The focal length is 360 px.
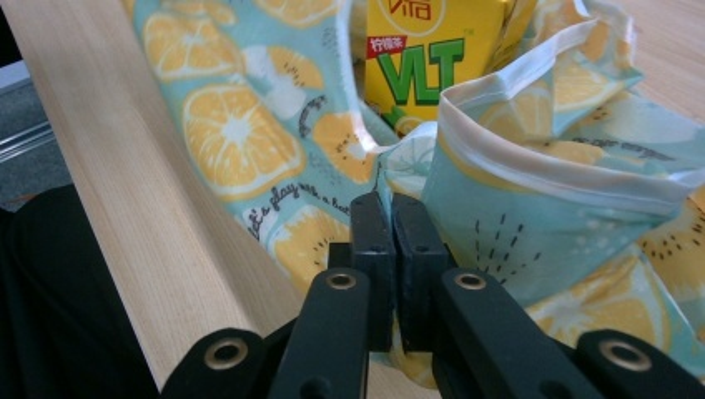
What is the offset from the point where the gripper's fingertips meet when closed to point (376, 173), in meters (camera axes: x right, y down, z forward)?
(0.000, -0.016, 0.023)

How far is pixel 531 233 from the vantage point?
11.1 centimetres

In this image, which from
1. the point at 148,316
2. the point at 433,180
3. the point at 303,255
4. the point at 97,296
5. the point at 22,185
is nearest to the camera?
the point at 433,180

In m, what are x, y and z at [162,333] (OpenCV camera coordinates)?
(-0.088, 0.062, 0.166)

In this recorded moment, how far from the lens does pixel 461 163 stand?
0.290 feet

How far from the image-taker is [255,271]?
0.182m

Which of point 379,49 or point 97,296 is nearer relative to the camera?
point 379,49

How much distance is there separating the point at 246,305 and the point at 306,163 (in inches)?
2.92

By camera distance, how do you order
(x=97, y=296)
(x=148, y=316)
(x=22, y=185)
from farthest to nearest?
(x=22, y=185) > (x=97, y=296) > (x=148, y=316)

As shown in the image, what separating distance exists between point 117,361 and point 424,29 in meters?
0.267

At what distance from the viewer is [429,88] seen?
6.82 inches

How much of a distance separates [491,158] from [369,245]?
0.035m

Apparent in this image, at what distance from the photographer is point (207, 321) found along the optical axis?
0.554 feet

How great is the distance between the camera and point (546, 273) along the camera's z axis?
0.366 feet

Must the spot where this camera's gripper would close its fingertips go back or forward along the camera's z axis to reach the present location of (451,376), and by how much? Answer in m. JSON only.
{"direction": "back", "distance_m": 0.046}

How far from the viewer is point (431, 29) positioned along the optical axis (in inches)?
6.12

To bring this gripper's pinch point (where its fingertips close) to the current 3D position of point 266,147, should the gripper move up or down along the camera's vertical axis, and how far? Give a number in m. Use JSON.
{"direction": "up", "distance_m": 0.030}

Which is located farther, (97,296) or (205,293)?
(97,296)

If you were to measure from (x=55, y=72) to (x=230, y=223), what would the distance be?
0.683 feet

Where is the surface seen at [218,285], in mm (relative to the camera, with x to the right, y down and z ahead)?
(-66, 43, 179)

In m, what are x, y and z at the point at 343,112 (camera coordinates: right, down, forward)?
(-0.004, -0.039, 0.162)

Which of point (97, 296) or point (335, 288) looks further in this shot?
point (97, 296)

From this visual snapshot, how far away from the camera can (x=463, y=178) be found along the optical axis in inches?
3.57

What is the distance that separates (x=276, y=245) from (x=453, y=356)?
8.9 centimetres

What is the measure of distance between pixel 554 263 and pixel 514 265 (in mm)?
29

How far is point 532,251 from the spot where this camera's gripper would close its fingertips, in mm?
50

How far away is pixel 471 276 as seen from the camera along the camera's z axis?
0.072 metres
